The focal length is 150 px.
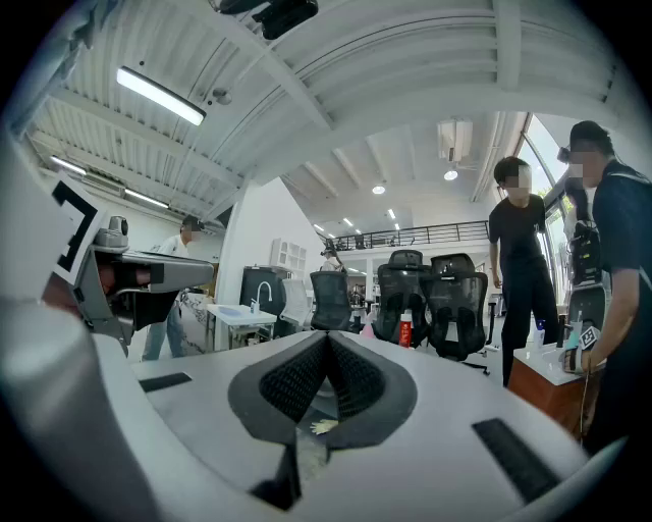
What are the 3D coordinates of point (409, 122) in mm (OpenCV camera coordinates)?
(791, -1287, 1086)

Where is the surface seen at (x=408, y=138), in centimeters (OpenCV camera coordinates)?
(256.4, -374.4, 378.8)

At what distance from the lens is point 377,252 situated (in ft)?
21.44

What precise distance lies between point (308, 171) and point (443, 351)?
23.037 ft

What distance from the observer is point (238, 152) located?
1.87 meters

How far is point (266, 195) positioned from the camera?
3.43 metres

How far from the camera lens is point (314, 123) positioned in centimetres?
144.9

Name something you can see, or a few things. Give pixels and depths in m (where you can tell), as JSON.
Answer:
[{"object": "red can", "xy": [408, 329], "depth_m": 0.727}, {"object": "spray bottle", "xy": [368, 327]}]

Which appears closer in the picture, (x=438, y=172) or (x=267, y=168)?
(x=267, y=168)

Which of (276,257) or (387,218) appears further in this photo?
(387,218)

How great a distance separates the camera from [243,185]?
2254 millimetres

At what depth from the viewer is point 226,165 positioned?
2118 millimetres

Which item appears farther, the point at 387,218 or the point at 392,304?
the point at 387,218

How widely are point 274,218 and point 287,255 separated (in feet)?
3.24

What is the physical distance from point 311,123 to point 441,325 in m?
2.46

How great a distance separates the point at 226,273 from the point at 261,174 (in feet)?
5.07

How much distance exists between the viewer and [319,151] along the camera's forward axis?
1.58 metres

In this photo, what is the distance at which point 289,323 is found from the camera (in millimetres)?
1960
